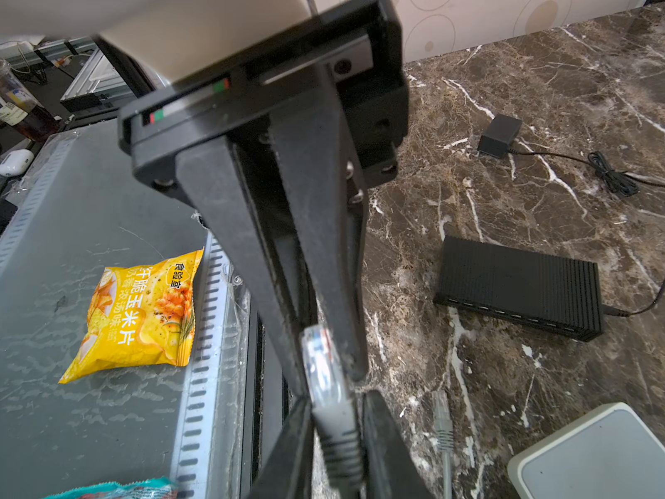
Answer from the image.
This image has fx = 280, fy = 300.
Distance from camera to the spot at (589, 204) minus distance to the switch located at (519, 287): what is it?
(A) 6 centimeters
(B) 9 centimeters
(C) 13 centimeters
A
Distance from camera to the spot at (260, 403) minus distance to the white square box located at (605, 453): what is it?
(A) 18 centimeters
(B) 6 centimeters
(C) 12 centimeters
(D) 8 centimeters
D
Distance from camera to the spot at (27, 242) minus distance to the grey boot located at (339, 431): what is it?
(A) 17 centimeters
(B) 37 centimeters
B
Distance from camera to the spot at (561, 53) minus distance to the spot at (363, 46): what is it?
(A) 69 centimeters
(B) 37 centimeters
B
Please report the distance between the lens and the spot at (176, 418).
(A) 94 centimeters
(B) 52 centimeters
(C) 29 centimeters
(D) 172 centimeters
C
